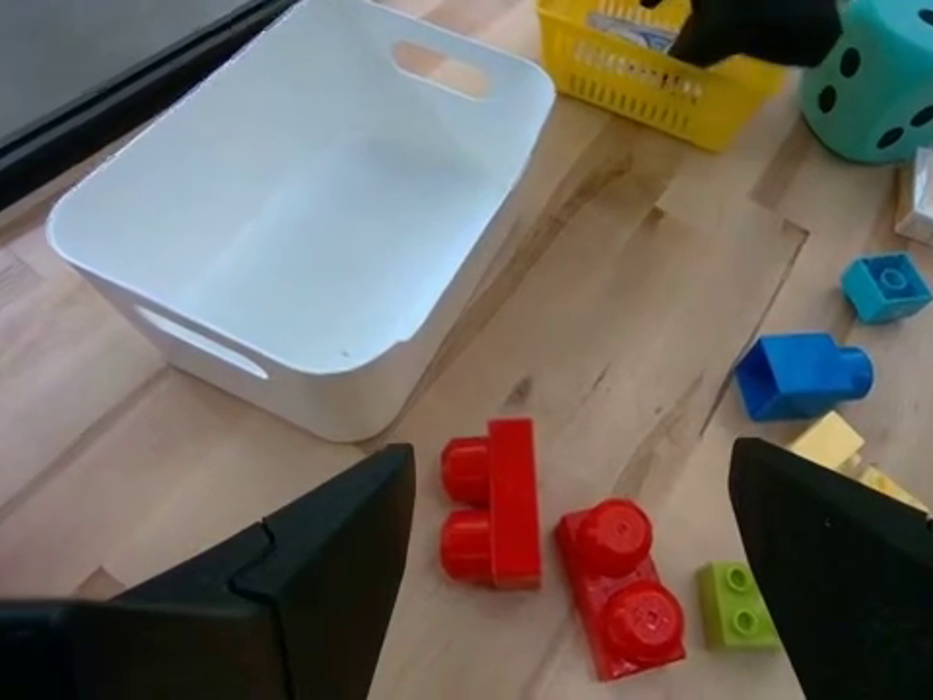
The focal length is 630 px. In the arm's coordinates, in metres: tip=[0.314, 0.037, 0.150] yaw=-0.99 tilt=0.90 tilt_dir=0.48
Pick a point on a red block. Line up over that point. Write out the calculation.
Red block: at (492, 531)
Going straight down, the gripper lands at: (494, 618)
Offset right in the picture ≈ -0.004 m
Offset up in the picture ≈ 0.025 m
Picture right, in the arm's axes = (cos(yaw), sin(yaw)) = (cos(-0.99), sin(-0.99)) = (0.549, -0.836)
Picture up, in the arm's axes = (-sin(yaw), cos(yaw)) = (0.836, 0.549)
Move = offset right · picture right + offset up · picture up = -0.004 · (0.549, -0.836) + 0.025 · (0.836, 0.549) = (0.019, 0.017) m
Goal = tip + move = (0.314, 0.037) + (0.019, 0.017) = (0.333, 0.054) m
Length of the move = √(0.019² + 0.017²) = 0.025 m
Lined up before moving (within 0.02 m)? 0.025 ≥ 0.02, so no
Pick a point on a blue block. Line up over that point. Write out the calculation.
Blue block: at (803, 372)
Going straight down, the gripper lands at: (494, 618)
Offset right in the picture ≈ 0.140 m
Offset up in the picture ≈ 0.103 m
Picture right, in the arm's axes = (cos(yaw), sin(yaw)) = (cos(-0.99), sin(-0.99)) = (0.549, -0.836)
Picture up, in the arm's axes = (-sin(yaw), cos(yaw)) = (0.836, 0.549)
Move = offset right · picture right + offset up · picture up = 0.140 · (0.549, -0.836) + 0.103 · (0.836, 0.549) = (0.163, -0.060) m
Goal = tip + move = (0.314, 0.037) + (0.163, -0.060) = (0.477, -0.023) m
Length of the move = √(0.163² + (-0.060)²) = 0.174 m
Lined up before moving (within 0.02 m)? 0.174 ≥ 0.02, so no
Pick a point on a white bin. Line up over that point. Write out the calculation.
White bin: at (284, 230)
Going straight down, the gripper lands at: (494, 618)
Offset right in the picture ≈ -0.115 m
Offset up in the picture ≈ 0.191 m
Picture right, in the arm's axes = (cos(yaw), sin(yaw)) = (cos(-0.99), sin(-0.99)) = (0.549, -0.836)
Picture up, in the arm's axes = (-sin(yaw), cos(yaw)) = (0.836, 0.549)
Move = offset right · picture right + offset up · picture up = -0.115 · (0.549, -0.836) + 0.191 · (0.836, 0.549) = (0.097, 0.201) m
Goal = tip + move = (0.314, 0.037) + (0.097, 0.201) = (0.411, 0.238) m
Length of the move = √(0.097² + 0.201²) = 0.223 m
Lined up before moving (within 0.02 m)? 0.223 ≥ 0.02, so no
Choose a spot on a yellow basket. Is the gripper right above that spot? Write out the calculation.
Yellow basket: at (694, 104)
Going straight down, the gripper lands at: (494, 618)
Offset right in the picture ≈ 0.114 m
Offset up in the picture ≈ 0.285 m
Picture right, in the arm's axes = (cos(yaw), sin(yaw)) = (cos(-0.99), sin(-0.99)) = (0.549, -0.836)
Picture up, in the arm's axes = (-sin(yaw), cos(yaw)) = (0.836, 0.549)
Move = offset right · picture right + offset up · picture up = 0.114 · (0.549, -0.836) + 0.285 · (0.836, 0.549) = (0.301, 0.061) m
Goal = tip + move = (0.314, 0.037) + (0.301, 0.061) = (0.615, 0.098) m
Length of the move = √(0.301² + 0.061²) = 0.307 m
Lined up (within 0.02 m)? 0.307 ≥ 0.02, so no
